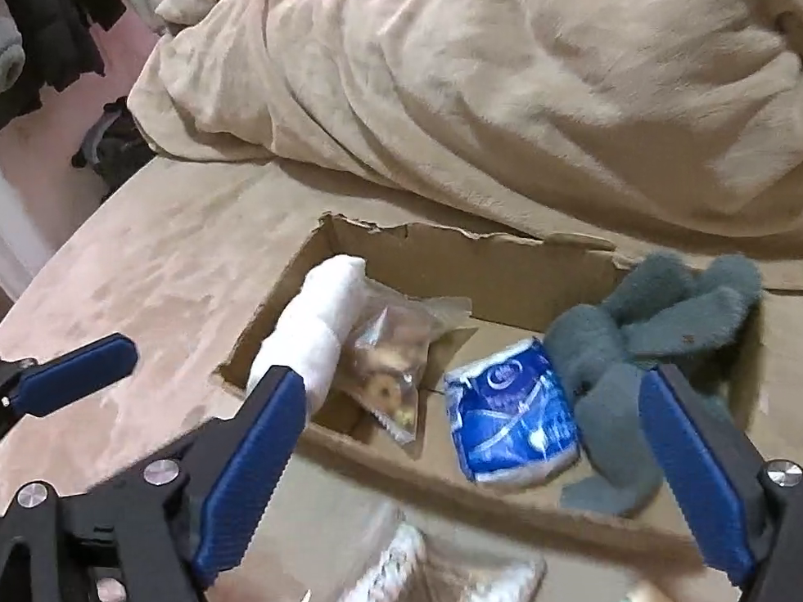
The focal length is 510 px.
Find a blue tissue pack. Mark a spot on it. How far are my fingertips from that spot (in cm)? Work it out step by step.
Where the fingertips would meet: at (476, 371), depth ≈ 12.9 cm
Blue tissue pack: at (509, 414), depth ≈ 23.4 cm
Ahead = object depth − fingertip depth = 23.4 − 12.9 = 10.5 cm
Right of the fingertips ≈ 1.7 cm
Down from the fingertips ≈ 5.2 cm
Distance = √(ahead² + right² + down²) = √(10.5² + 1.7² + 5.2²) = 11.8 cm
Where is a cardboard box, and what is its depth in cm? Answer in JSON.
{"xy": [518, 285], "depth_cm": 27.3}
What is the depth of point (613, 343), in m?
0.226
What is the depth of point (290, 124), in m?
0.426
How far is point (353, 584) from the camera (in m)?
0.199
